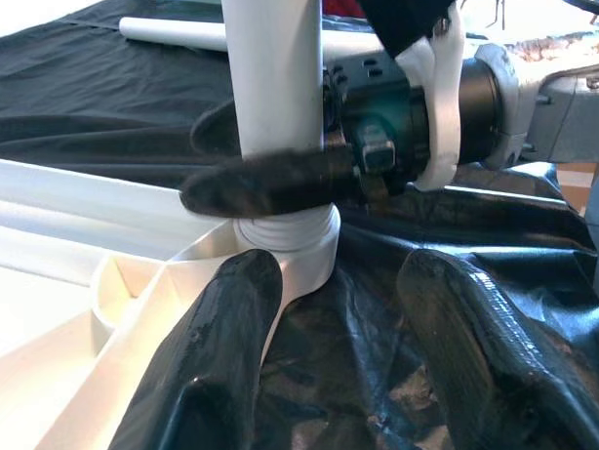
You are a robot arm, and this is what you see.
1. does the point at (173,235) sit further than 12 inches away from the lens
no
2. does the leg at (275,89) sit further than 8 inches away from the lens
no
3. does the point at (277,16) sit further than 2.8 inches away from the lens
yes
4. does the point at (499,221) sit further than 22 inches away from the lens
no
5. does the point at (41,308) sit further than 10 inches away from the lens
no
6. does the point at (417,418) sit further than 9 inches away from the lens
no
